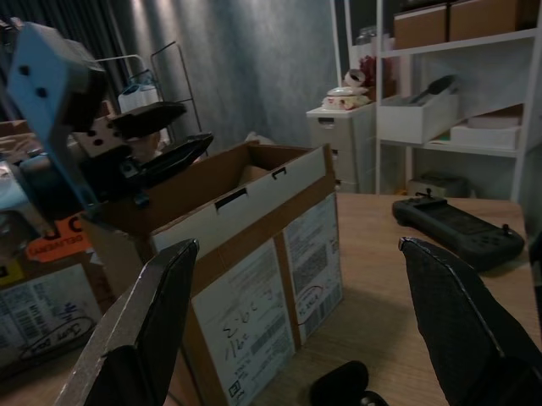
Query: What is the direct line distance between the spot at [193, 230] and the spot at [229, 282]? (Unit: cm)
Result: 6.2 cm
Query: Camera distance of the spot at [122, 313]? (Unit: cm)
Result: 7.0 cm
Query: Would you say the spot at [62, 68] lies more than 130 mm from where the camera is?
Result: yes
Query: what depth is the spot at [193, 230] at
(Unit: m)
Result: 0.241 m
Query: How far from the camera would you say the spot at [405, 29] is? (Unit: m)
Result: 1.244 m
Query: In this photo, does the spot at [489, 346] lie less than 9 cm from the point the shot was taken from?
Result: yes
